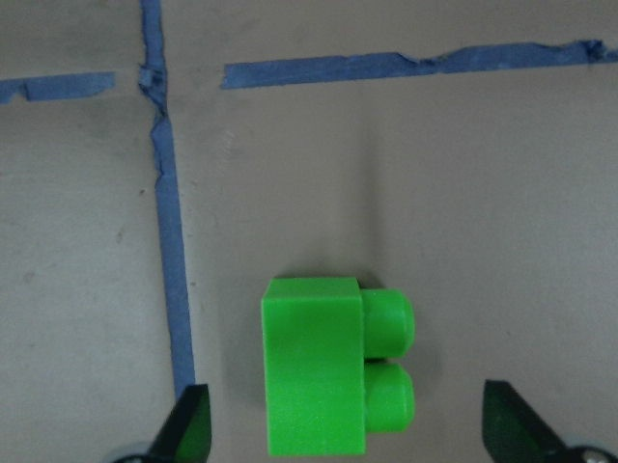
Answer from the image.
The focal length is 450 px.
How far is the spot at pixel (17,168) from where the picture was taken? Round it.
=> 8 inches
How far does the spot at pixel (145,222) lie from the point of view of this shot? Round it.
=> 8 inches
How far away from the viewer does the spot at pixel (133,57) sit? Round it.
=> 7 inches
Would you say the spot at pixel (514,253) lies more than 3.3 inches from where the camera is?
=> yes
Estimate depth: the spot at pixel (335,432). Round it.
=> 7 inches
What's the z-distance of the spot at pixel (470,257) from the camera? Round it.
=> 8 inches
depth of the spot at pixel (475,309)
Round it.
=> 8 inches
